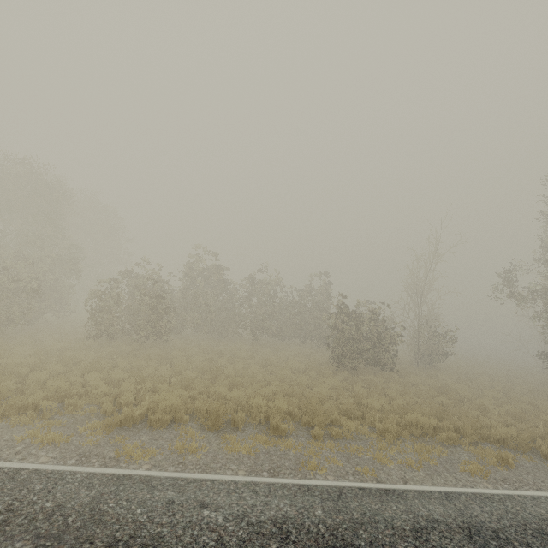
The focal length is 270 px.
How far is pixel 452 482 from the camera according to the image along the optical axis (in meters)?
6.51

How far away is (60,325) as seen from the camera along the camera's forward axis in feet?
63.2

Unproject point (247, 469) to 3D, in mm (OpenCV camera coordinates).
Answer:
(-591, 4290, 6008)

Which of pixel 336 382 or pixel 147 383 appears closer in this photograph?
pixel 147 383

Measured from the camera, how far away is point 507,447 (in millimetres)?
8969

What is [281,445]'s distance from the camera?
7246mm

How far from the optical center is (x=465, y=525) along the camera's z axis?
4.87 metres

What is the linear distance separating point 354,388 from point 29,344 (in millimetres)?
15881

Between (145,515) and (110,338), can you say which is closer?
(145,515)

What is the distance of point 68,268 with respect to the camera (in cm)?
2100

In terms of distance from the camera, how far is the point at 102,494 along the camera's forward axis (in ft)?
14.9

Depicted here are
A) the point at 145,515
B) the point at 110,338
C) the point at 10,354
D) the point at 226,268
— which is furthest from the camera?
the point at 226,268

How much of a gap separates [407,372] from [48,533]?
720 inches

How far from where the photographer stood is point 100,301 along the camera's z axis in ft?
53.6

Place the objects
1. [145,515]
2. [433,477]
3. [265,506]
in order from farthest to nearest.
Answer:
[433,477] > [265,506] > [145,515]

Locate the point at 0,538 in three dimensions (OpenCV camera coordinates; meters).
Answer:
(-3.53, 3.41, 3.54)

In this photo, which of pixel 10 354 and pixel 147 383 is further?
pixel 10 354

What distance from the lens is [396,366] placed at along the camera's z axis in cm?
2173

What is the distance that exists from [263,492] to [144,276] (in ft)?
55.5

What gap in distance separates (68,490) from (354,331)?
15.0 m

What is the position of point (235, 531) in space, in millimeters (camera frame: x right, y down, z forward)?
(-571, 3859, 4109)

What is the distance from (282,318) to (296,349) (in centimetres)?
491
